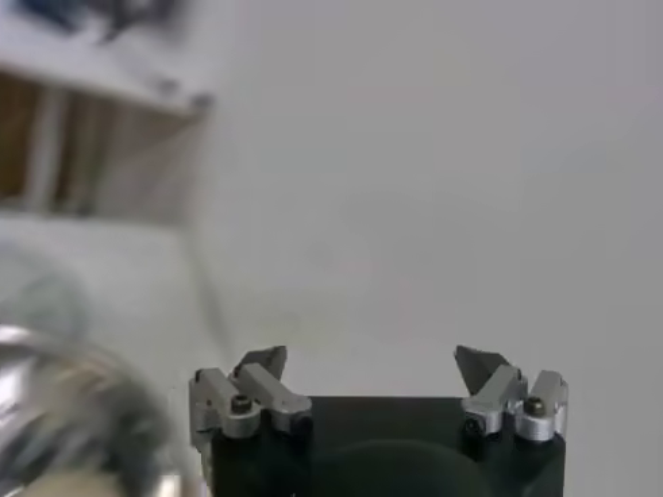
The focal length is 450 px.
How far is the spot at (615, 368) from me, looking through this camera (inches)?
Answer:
12.3
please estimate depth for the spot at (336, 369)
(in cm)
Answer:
54.6
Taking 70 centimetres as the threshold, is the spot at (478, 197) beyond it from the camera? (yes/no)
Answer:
No
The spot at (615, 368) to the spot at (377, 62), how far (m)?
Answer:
0.414
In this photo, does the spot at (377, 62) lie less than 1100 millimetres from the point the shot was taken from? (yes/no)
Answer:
Yes
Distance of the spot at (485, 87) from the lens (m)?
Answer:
0.416
